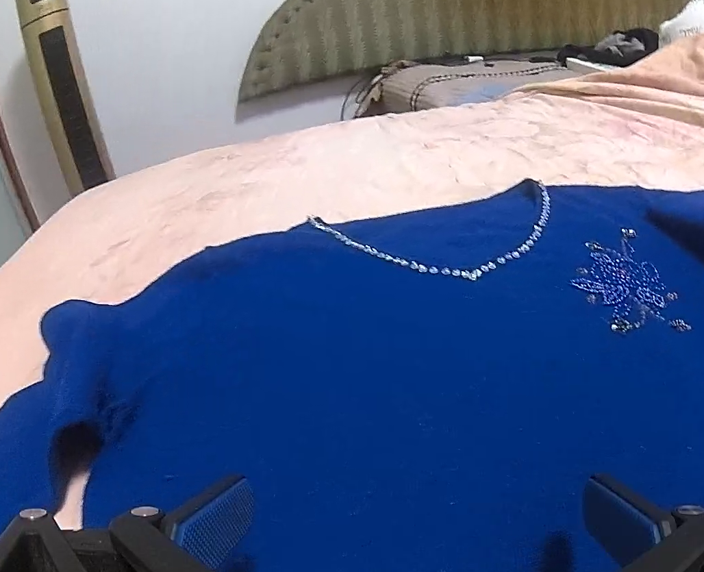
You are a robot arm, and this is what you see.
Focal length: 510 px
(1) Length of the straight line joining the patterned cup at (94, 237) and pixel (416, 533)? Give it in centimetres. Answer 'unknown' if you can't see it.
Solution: unknown
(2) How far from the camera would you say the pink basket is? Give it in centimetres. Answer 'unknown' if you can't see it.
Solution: unknown
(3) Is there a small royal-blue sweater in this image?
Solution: Yes.
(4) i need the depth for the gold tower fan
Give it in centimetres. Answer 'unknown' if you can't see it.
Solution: 105.8 centimetres.
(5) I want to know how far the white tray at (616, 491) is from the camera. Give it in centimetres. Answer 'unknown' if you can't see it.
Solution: unknown
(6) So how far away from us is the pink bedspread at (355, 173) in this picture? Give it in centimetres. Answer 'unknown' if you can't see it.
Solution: 53.0 centimetres.
